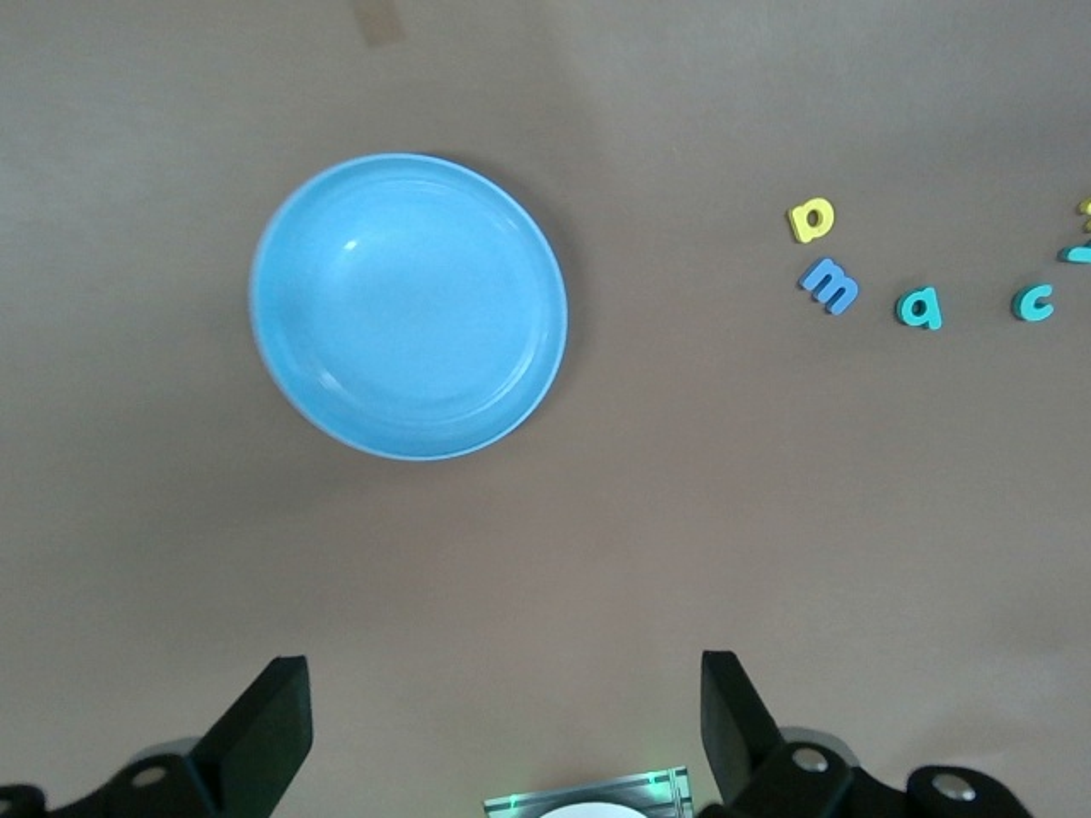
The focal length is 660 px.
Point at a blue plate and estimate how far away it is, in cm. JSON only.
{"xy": [411, 311], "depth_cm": 43.8}
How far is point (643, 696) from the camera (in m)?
0.580
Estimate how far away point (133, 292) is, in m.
0.431
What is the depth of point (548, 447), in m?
0.484
